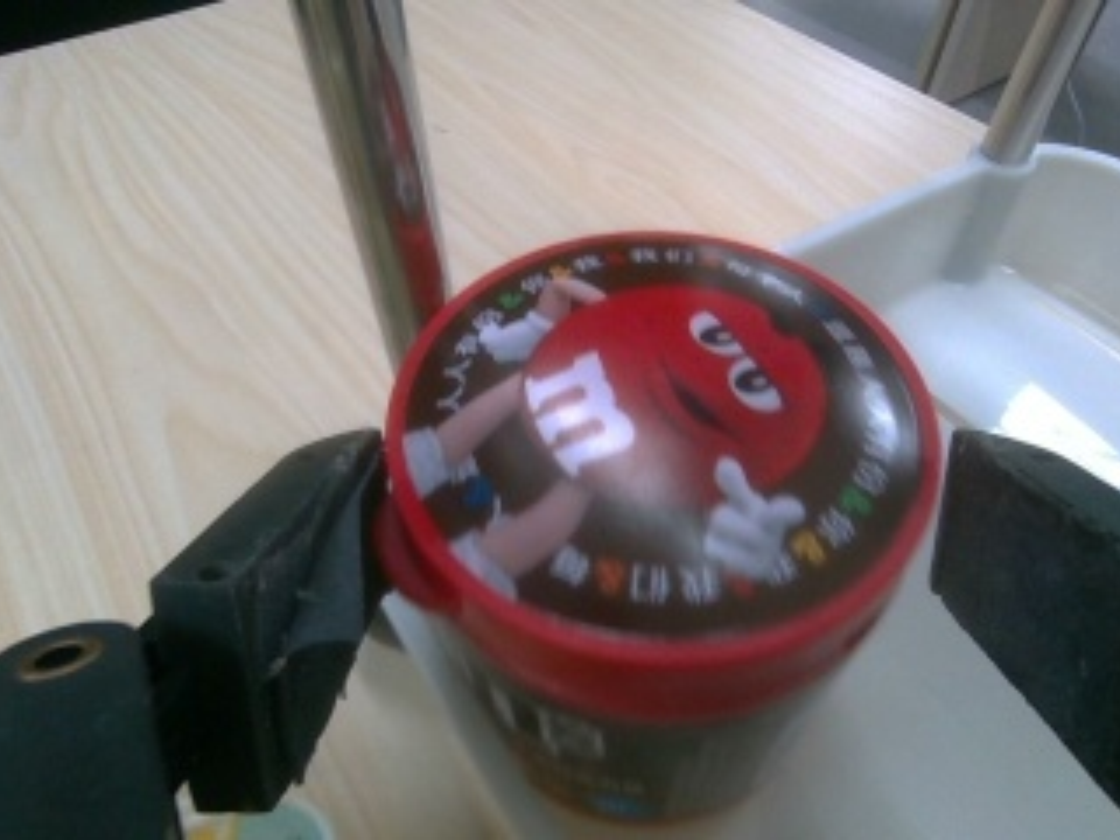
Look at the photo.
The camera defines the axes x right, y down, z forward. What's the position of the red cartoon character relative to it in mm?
(8, -3, 86)

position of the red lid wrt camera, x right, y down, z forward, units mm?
(7, 3, 82)

